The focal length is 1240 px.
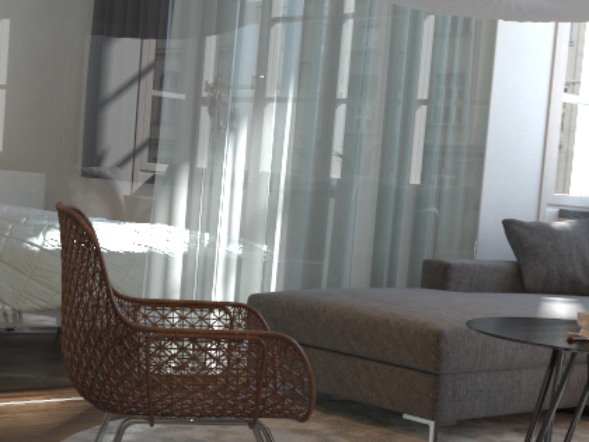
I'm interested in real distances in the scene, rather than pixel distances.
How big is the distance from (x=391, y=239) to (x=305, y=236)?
52 cm

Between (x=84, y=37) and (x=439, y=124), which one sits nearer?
(x=84, y=37)

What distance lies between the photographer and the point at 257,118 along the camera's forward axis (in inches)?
191

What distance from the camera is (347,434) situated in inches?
161

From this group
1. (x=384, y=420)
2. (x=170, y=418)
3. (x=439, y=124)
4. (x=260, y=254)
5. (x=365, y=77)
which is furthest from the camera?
(x=439, y=124)

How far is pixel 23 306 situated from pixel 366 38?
189cm

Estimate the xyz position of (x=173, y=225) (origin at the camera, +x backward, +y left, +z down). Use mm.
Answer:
(-4619, 447, 18)

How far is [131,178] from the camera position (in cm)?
448

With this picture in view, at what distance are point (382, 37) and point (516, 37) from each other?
921mm

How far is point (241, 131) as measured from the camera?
4.81m

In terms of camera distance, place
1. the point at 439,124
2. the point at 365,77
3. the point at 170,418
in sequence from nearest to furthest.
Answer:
the point at 170,418
the point at 365,77
the point at 439,124

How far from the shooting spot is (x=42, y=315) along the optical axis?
427cm

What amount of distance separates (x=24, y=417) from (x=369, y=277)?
1833 millimetres

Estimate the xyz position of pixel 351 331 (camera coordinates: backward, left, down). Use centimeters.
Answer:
(-421, -19, 38)

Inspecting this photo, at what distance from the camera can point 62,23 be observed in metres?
4.25

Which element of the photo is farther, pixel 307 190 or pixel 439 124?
pixel 439 124

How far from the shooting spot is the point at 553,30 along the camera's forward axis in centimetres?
608

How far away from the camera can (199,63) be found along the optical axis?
4.65 metres

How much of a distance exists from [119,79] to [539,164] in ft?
8.14

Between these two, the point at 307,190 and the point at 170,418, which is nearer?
the point at 170,418

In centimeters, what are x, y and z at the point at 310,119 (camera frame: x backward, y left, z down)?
(-504, -7, -41)

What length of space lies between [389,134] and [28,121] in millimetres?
1742

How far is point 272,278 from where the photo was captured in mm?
4971
